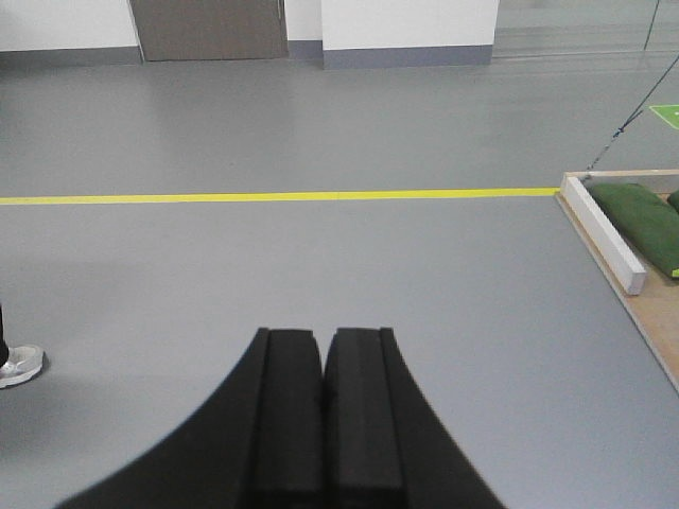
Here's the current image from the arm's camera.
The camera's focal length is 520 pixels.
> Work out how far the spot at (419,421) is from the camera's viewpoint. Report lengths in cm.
10.7 cm.
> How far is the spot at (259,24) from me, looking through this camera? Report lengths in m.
3.150 m.
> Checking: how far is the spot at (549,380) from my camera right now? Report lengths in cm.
117.4 cm.
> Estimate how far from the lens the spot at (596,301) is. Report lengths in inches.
54.0 in.
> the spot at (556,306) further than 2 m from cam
No.
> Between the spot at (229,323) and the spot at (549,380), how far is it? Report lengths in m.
0.775 m.
